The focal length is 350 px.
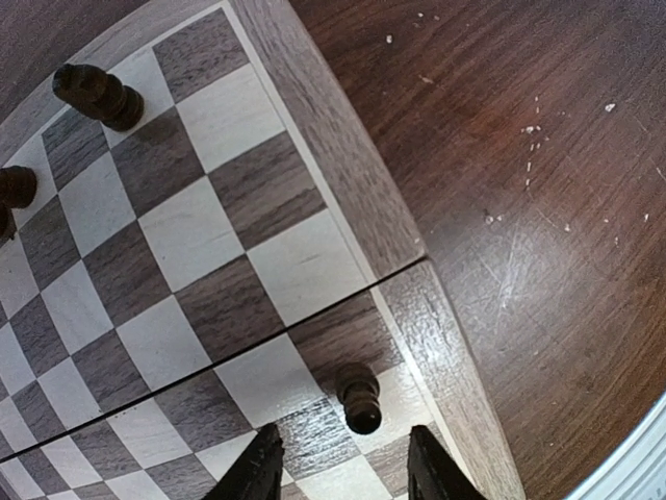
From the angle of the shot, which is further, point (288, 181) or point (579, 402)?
point (579, 402)

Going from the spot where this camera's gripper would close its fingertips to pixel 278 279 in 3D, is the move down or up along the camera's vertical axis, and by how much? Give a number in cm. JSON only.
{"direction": "up", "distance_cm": 4.7}

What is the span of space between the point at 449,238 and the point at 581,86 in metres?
0.113

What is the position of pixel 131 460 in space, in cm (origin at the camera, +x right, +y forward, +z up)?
(-9.3, 11.7, -8.8)

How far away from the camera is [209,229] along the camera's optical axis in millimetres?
111

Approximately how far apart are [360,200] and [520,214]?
0.079 metres

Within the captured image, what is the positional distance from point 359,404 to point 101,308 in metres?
0.101

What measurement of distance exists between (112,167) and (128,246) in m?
0.030

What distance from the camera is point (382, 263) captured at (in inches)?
4.51

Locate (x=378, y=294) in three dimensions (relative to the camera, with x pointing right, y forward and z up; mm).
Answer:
(12, 115, -11)

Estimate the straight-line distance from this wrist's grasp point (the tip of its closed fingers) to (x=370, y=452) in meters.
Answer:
0.037

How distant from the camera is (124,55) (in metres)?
0.103

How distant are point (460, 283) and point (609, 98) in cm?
13.6

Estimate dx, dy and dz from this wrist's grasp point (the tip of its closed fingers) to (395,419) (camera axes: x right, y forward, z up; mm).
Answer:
(19, 27, -6)

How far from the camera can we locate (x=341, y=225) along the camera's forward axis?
0.371 ft

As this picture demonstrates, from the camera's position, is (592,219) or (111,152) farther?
(592,219)

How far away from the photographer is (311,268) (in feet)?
0.373

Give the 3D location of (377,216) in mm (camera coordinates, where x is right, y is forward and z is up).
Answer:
(11, 113, 14)

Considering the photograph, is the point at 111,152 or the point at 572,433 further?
the point at 572,433

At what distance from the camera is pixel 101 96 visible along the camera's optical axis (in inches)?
3.17

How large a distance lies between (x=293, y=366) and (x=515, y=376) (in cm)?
10.7

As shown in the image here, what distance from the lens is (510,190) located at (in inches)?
5.53

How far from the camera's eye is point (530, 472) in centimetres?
15.6

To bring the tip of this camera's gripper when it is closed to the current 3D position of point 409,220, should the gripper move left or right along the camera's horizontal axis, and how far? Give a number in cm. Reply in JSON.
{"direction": "right", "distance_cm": 2.1}

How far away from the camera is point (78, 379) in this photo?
11.3 centimetres
